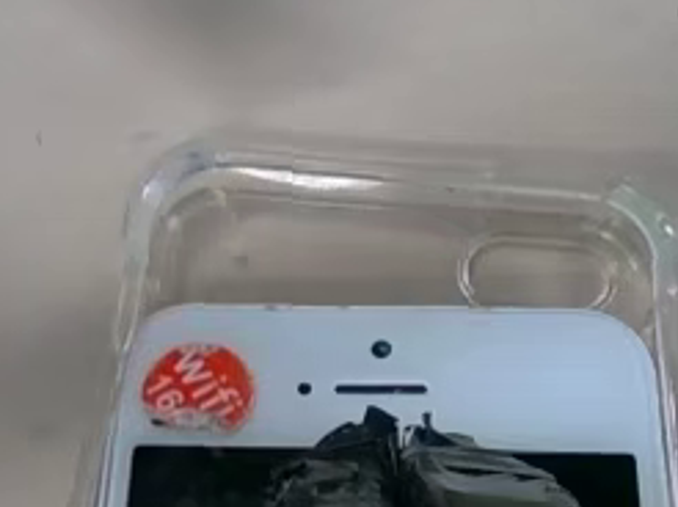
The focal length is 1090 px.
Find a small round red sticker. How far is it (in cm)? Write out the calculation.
Position in the image: (199, 384)
Endpoints: (142, 382), (255, 390)
Span in the image = sqrt((255 - 142)**2 + (390 - 382)**2) = 113 px
True span ~ 1.2 cm
Depth = focal length * true span / span in the image = 1090 * 1.2 / 113 = 11.6 cm
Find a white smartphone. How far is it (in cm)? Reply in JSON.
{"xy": [378, 392], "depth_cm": 11.0}
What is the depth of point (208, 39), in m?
0.13
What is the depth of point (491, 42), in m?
0.13
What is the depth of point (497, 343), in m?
0.11
